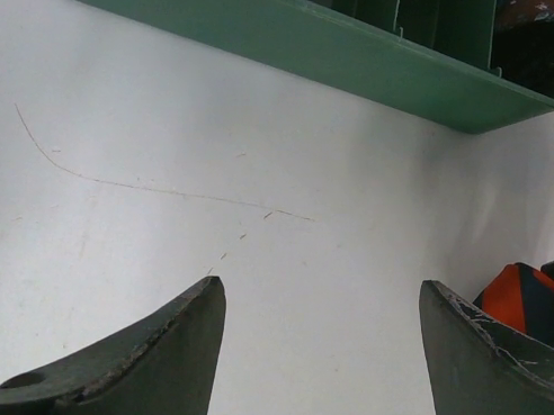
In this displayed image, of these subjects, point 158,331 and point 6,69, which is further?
point 6,69

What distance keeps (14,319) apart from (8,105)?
0.350 ft

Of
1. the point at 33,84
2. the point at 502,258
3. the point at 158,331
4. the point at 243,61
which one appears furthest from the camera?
the point at 502,258

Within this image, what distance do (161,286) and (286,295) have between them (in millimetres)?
69

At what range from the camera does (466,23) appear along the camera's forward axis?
288 mm

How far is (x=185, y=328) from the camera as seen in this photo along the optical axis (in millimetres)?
111

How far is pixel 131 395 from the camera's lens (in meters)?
0.082

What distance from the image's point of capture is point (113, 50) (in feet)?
0.903

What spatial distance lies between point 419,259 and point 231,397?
5.65 inches

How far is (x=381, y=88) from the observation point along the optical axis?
28.5 centimetres

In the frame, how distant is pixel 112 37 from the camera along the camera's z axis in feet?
0.906

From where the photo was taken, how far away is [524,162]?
1.114ft

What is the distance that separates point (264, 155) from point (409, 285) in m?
0.122

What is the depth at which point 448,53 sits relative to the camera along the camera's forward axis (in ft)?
1.000

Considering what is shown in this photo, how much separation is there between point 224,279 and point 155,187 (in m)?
0.062

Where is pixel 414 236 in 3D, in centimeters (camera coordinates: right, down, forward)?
(9.0, 1.9, 30.7)

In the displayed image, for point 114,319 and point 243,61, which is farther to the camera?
point 243,61

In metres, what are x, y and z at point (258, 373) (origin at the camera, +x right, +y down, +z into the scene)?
(-0.010, 0.094, 0.269)

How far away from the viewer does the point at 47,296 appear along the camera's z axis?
0.816 ft

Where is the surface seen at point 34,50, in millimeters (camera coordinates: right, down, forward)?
(-123, -80, 265)

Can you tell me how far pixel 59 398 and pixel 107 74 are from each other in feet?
0.781

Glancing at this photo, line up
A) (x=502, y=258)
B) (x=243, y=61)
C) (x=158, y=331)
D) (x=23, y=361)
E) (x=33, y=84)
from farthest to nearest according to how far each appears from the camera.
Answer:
(x=502, y=258)
(x=243, y=61)
(x=33, y=84)
(x=23, y=361)
(x=158, y=331)

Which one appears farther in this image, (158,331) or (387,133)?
(387,133)
